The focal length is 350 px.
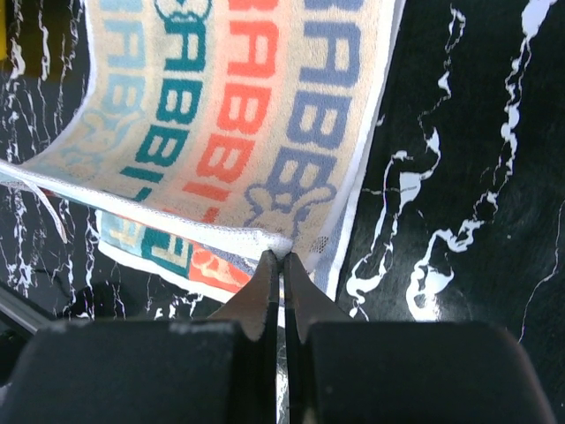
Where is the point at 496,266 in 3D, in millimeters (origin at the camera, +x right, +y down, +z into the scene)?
(122, 29, 199)

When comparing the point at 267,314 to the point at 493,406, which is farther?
the point at 267,314

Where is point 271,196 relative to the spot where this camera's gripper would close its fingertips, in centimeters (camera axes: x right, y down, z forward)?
(-0.8, -3.2, 7.3)

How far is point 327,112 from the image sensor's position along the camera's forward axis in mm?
224

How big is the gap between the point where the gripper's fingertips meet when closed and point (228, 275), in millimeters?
142

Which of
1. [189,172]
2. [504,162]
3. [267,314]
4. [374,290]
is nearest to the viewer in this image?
[267,314]

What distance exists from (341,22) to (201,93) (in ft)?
0.381

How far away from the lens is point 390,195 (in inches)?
8.70

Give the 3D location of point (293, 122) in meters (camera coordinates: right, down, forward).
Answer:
(0.005, -0.063, 0.235)

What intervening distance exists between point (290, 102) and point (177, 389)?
8.85 inches

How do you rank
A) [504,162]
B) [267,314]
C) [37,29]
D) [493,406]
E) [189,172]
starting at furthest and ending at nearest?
[37,29]
[189,172]
[504,162]
[267,314]
[493,406]

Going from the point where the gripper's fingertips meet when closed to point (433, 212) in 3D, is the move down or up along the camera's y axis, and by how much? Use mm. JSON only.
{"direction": "up", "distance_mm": 21}

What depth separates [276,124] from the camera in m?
0.241

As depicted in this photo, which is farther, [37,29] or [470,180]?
[37,29]

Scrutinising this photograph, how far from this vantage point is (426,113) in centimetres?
20.5

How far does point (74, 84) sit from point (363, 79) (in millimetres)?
298

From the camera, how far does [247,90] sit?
0.816 feet

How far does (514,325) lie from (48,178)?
0.945 ft

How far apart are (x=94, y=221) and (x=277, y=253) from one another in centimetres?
29.4

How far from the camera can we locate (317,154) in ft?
0.742

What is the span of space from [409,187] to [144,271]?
25.8 cm

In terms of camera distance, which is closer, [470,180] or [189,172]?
[470,180]

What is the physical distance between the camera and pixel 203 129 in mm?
268

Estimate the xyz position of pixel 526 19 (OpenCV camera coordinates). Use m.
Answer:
(0.125, -0.102, 0.177)

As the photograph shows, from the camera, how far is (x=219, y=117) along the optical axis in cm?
26.2

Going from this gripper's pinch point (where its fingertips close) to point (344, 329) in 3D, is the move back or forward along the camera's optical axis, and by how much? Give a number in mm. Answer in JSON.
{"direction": "back", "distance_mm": 115}

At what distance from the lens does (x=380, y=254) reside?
0.753 feet
